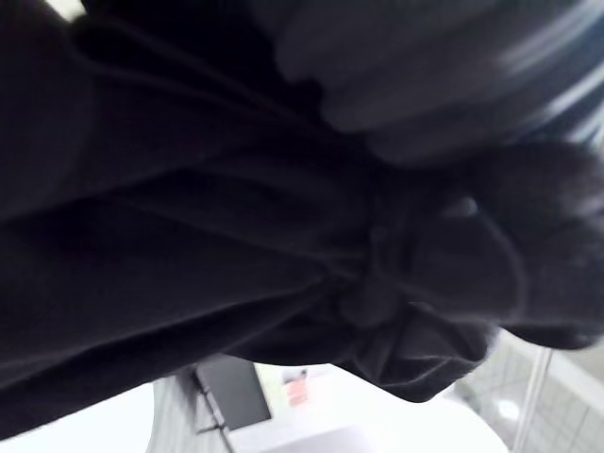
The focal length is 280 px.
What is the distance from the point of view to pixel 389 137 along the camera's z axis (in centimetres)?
6.6

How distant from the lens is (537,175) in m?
0.061

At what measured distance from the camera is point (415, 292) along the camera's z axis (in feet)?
0.248

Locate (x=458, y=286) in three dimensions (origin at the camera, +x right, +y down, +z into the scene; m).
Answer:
(0.037, 0.013, 0.070)

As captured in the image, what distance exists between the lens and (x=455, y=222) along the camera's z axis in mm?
69

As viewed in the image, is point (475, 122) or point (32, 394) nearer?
point (475, 122)

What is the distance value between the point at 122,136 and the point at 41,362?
73 millimetres

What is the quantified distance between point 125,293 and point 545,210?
0.099m

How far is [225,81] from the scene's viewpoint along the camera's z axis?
67 millimetres

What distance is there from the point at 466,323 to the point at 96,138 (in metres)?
0.103

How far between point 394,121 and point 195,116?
0.047 metres

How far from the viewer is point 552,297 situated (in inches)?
2.55

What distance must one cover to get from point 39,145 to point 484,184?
3.82 inches

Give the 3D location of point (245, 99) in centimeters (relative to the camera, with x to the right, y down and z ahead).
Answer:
(-1.5, -3.3, 6.9)

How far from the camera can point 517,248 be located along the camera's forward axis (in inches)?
2.54

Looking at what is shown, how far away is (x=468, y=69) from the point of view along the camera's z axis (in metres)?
0.050

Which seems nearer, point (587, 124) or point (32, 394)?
point (587, 124)

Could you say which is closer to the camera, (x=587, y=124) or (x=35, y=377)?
(x=587, y=124)

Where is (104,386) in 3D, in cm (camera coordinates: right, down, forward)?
(-5.9, 4.4, 8.3)

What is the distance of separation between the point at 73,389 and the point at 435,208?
0.112 metres

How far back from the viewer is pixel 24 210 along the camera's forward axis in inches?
2.42
